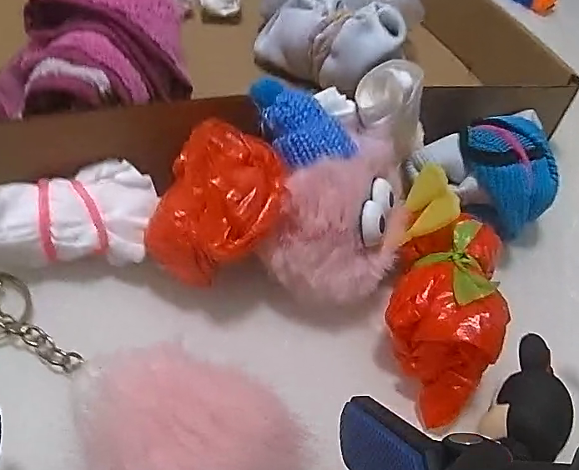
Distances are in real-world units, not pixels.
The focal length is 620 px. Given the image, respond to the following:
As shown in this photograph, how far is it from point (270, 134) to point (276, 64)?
4.58 inches

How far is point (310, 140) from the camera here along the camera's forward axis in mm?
213

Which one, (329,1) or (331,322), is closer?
(331,322)

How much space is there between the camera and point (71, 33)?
0.220m

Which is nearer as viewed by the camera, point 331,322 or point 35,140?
point 35,140

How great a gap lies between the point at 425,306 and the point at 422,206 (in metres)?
0.043

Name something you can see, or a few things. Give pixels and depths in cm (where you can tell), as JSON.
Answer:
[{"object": "pompom", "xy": [192, 457]}, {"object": "box", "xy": [494, 27], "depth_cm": 36.5}]

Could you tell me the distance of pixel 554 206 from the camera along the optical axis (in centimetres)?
31.3

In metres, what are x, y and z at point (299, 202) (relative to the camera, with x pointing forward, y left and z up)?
(0.204, -0.003, 0.011)

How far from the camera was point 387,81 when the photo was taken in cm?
22.7

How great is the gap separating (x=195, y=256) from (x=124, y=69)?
0.256 feet

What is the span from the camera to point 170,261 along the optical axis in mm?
205

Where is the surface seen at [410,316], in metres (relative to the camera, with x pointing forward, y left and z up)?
(0.202, -0.040, -0.026)

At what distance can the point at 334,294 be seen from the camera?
0.214m

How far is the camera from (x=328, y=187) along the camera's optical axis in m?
0.207

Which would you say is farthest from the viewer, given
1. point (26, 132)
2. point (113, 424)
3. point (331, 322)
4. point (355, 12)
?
point (355, 12)

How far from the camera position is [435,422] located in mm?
203

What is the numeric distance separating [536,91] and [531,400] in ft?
0.591
